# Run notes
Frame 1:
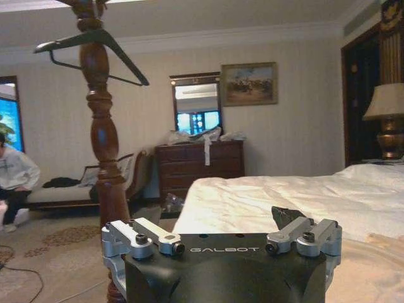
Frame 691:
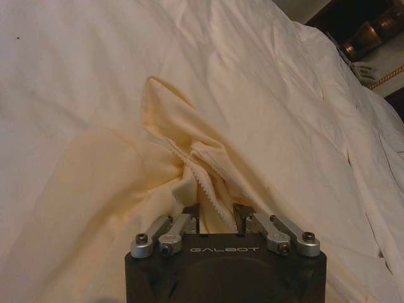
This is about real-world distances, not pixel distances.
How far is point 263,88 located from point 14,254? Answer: 1.7 ft.
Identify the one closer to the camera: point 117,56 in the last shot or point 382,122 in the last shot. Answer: Point 117,56 in the last shot.
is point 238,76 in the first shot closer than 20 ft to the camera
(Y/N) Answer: Y.
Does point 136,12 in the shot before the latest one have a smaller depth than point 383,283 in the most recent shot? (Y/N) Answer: N.
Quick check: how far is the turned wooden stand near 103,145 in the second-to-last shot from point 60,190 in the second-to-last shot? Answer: 9.7 ft.
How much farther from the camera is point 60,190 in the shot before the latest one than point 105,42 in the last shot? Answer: 9.5 ft.
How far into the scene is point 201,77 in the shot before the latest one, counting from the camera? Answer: 12.2 ft.
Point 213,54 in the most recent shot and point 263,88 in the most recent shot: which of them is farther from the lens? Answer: Point 263,88 in the most recent shot.
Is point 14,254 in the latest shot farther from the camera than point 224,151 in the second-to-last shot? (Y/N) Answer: N.
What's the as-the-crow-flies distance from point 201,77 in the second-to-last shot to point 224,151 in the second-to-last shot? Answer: 4.0 ft.
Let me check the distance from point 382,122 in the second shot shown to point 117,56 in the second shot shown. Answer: 5.1 ft.
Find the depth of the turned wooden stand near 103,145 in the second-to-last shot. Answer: 2.5 ft.
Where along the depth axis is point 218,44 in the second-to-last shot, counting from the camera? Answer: 12.3 ft.
